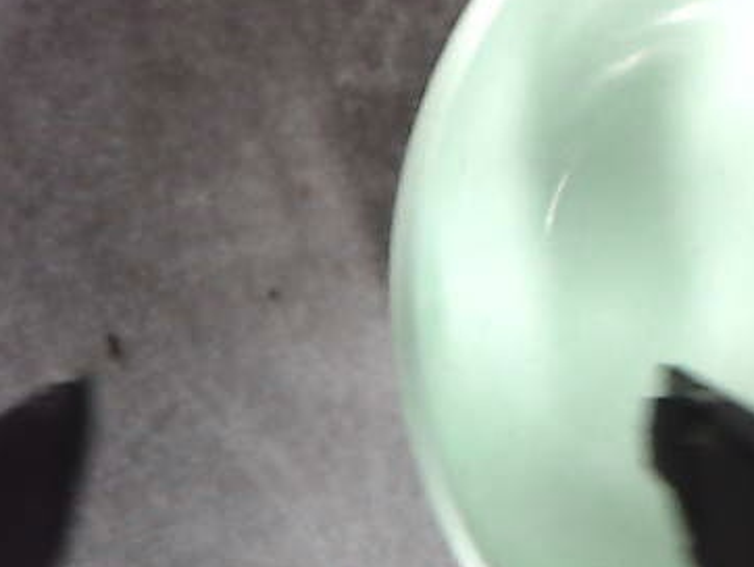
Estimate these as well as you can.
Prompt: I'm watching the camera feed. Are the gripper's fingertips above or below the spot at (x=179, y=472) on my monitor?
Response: above

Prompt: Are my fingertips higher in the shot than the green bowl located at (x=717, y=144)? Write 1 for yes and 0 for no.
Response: 0

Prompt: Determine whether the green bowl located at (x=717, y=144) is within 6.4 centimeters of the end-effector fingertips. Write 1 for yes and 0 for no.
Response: 0

